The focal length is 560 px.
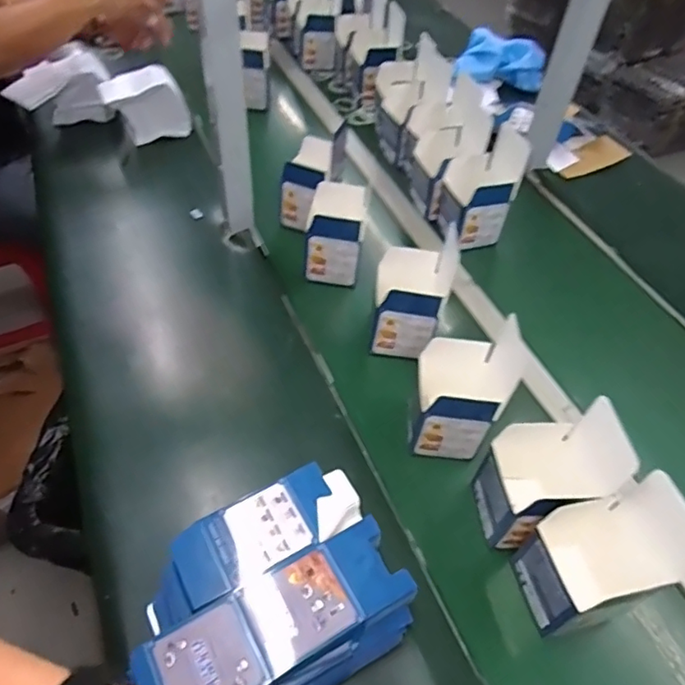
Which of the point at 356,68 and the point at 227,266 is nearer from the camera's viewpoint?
the point at 227,266

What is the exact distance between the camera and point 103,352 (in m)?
0.73

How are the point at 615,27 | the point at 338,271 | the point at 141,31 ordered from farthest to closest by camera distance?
the point at 615,27, the point at 141,31, the point at 338,271

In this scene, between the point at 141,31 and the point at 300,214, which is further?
the point at 141,31

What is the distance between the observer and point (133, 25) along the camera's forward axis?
3.396 ft

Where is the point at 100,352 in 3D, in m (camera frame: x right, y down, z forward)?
(-0.315, 0.013, 0.726)

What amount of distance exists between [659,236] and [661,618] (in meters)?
0.60

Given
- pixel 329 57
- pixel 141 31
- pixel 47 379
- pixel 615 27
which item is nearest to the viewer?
pixel 141 31

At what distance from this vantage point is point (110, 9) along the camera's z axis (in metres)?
0.96

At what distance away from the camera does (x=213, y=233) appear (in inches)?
35.19

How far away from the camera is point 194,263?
87.4cm

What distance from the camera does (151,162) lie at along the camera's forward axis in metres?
1.03

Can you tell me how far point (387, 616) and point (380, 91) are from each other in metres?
0.88

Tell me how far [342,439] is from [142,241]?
47.9cm

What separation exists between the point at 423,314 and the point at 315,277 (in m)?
0.20

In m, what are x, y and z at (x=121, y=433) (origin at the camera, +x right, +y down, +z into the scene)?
(-0.272, 0.112, 0.688)

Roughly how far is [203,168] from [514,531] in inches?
29.83

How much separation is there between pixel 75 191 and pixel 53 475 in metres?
0.47

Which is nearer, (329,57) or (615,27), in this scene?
(329,57)

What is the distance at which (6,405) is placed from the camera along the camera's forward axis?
130.1 centimetres

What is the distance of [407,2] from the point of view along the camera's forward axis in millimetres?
1251

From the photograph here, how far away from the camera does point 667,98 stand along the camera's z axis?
188.6 centimetres

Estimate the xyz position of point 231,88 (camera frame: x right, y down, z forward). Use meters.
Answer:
(-0.139, -0.317, 0.696)
